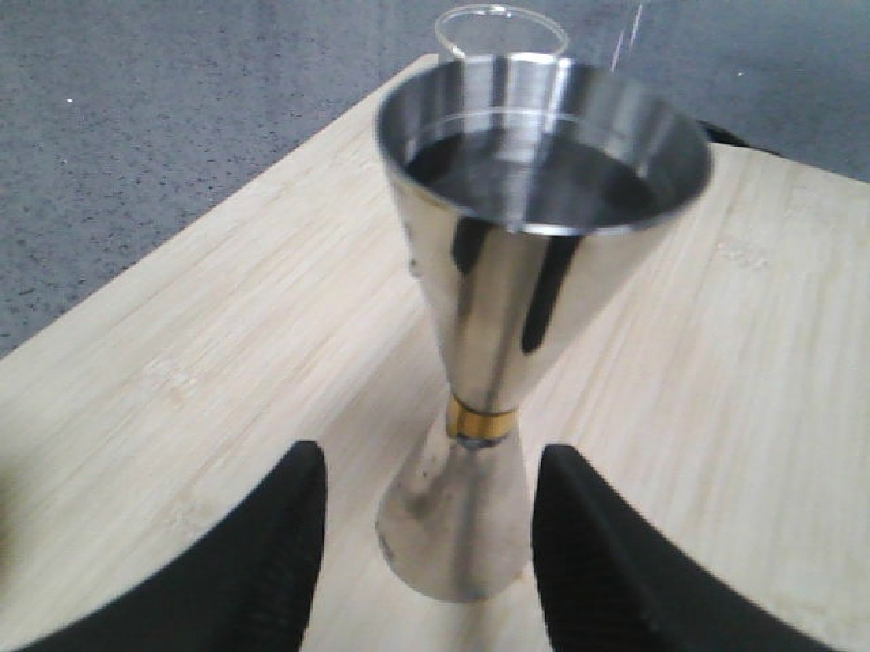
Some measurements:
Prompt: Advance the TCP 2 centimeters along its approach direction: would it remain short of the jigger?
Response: No

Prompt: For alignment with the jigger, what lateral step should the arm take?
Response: Right: 1.7 centimeters

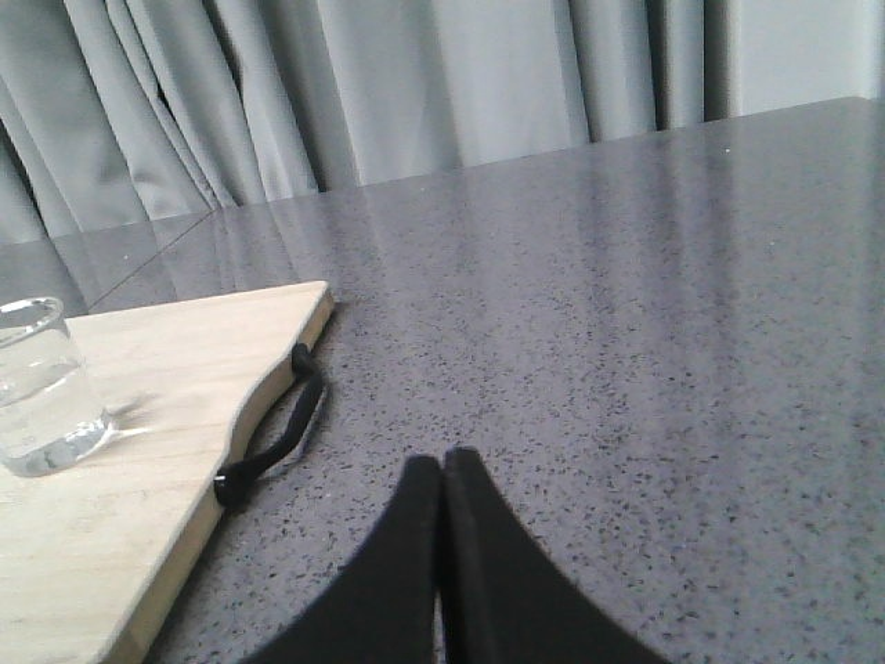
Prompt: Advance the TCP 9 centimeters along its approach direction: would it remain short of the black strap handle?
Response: Yes

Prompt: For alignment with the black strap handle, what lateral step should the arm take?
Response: Left: 8.0 centimeters

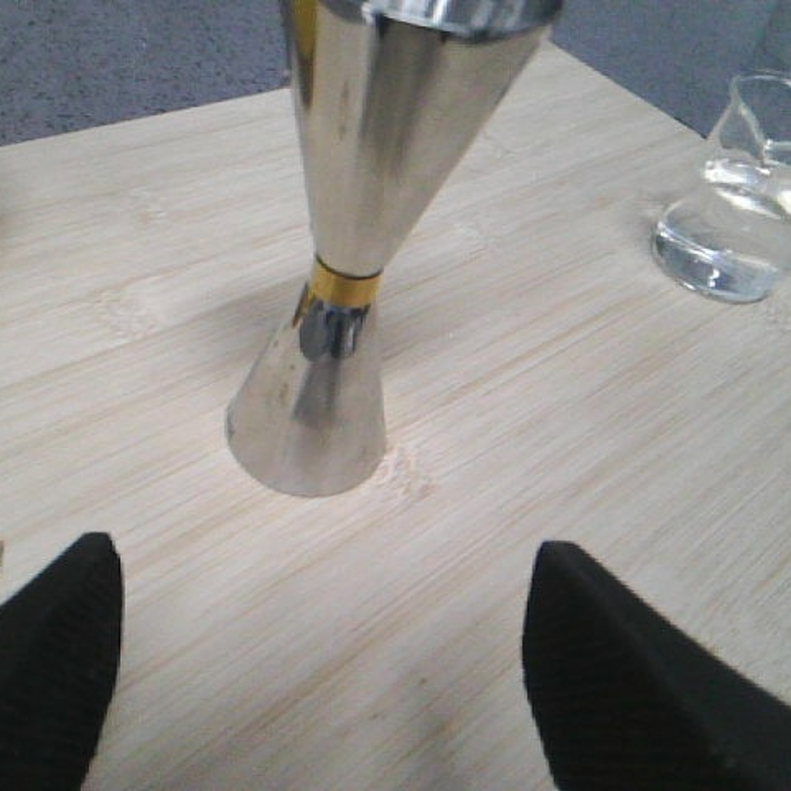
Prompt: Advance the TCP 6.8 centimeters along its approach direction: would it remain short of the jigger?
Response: No

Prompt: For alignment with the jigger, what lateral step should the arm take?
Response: Right: 1.1 centimeters

